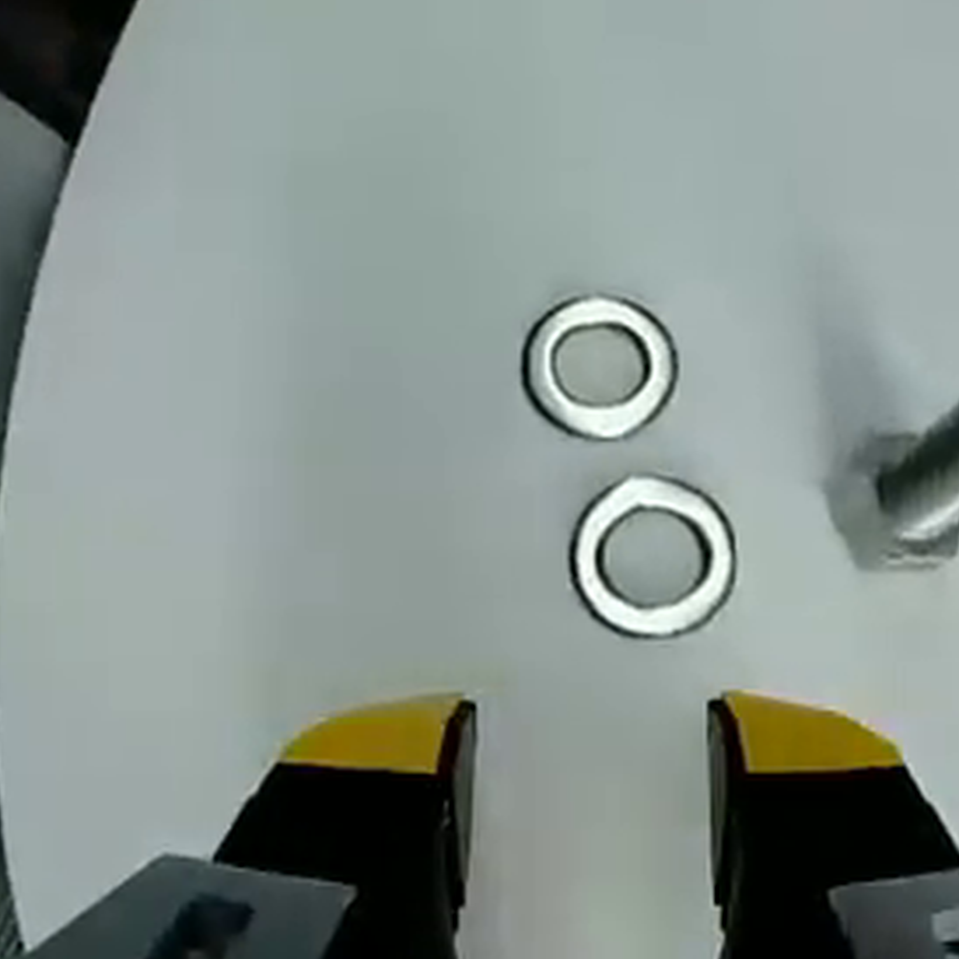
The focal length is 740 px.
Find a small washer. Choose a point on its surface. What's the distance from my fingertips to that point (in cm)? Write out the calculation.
Where the fingertips would meet: at (624, 677), depth ≈ 12.8 cm
Small washer: at (638, 495), depth ≈ 16.3 cm
Forward = object depth − fingertip depth = 16.3 − 12.8 = 3.5 cm
Right of the fingertips ≈ 0.6 cm
Down from the fingertips ≈ -2.9 cm
Distance = √(forward² + right² + down²) = √(3.5² + 0.6² + (-2.9)²) = 4.6 cm
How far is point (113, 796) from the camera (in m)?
0.13
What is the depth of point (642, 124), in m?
0.21
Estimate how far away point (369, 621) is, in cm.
15.3
